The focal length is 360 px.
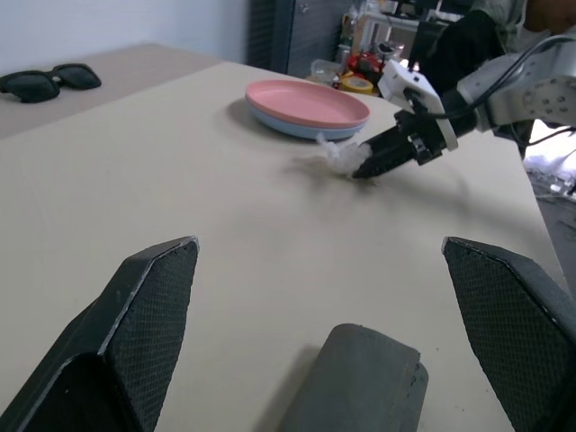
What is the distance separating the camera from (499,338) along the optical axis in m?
0.07

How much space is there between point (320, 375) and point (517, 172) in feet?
1.53

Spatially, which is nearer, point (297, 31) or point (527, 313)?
point (527, 313)

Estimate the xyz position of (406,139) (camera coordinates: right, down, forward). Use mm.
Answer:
(122, -81, 368)

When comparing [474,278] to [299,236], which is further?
[299,236]

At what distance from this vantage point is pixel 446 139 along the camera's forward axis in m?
0.35

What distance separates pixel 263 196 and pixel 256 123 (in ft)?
0.60

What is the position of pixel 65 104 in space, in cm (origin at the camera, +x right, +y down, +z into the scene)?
(-31.0, -15.7, 48.6)

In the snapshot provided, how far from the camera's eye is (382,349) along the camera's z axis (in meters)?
0.19

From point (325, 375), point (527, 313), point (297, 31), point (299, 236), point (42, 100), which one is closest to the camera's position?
point (527, 313)

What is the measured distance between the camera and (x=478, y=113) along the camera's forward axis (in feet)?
1.14

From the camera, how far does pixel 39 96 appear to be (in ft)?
1.57

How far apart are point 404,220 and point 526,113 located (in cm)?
15.0

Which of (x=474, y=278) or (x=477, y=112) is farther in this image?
(x=477, y=112)

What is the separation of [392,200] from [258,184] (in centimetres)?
14.7

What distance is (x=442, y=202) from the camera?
0.40 m

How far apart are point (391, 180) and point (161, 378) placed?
38.6 centimetres

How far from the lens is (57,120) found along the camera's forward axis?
446mm

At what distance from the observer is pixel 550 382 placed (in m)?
0.06

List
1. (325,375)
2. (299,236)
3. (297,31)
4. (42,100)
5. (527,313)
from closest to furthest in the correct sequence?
1. (527,313)
2. (325,375)
3. (299,236)
4. (42,100)
5. (297,31)

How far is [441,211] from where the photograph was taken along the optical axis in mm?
384

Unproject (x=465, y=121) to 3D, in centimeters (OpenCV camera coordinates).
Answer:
(17.7, -9.6, 35.1)

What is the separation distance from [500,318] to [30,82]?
0.61 meters
